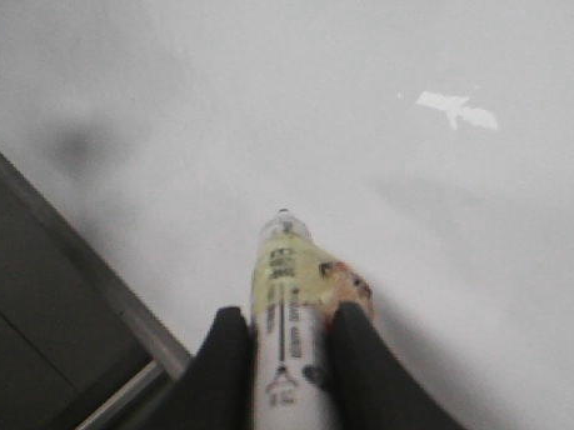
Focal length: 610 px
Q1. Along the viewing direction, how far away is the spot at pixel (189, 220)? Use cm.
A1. roughly 34.3 centimetres

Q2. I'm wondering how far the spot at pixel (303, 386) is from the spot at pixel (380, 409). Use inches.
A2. roughly 0.6 inches

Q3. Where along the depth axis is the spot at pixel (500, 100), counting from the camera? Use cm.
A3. roughly 20.1 centimetres

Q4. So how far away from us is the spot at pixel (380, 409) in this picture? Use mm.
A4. roughly 80 millimetres

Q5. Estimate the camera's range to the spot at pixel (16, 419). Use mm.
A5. roughly 1280 millimetres

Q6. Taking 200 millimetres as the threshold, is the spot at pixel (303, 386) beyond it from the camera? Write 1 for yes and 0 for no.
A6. 0

